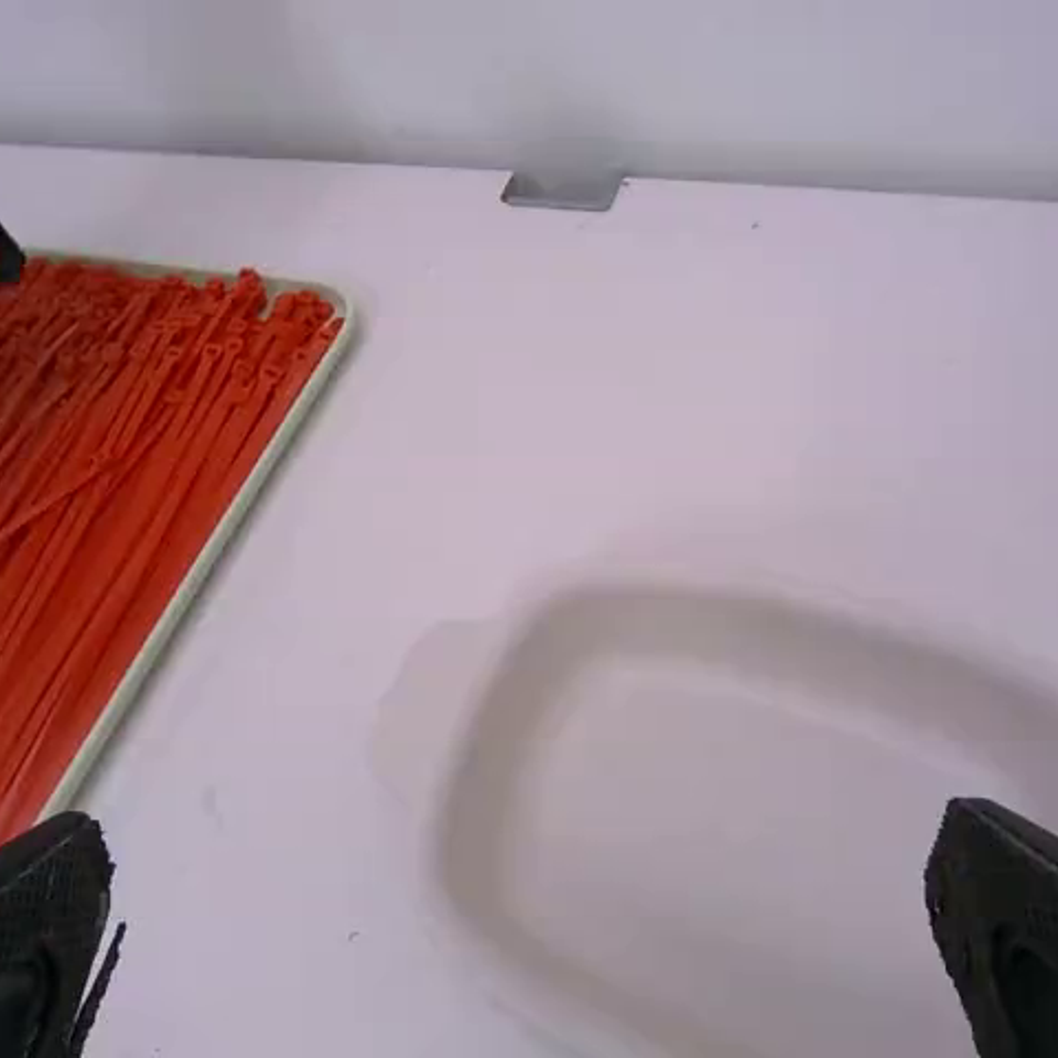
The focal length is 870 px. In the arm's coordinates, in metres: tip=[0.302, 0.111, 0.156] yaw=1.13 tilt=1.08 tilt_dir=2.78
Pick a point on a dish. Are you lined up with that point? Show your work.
Dish: at (759, 774)
Spot straight below the gripper: (632, 1034)
Error right in the picture ~ 0.047 m
Error up in the picture ~ 0.074 m
Picture right, in the arm's axes = (cos(yaw), sin(yaw)) = (cos(1.13), sin(1.13)) = (0.427, 0.904)
Picture up, in the arm's axes = (-sin(yaw), cos(yaw)) = (-0.904, 0.427)
Move = error right * picture right + error up * picture up = 0.047 * (0.427, 0.904) + 0.074 * (-0.904, 0.427) = (-0.047, 0.074) m
Target = tip + move = (0.302, 0.111) + (-0.047, 0.074) = (0.255, 0.185) m
Length of the move = sqrt((-0.047)**2 + 0.074**2) = 0.088 m
Lined up (within 0.02 m)? 0.088 >= 0.02, so no
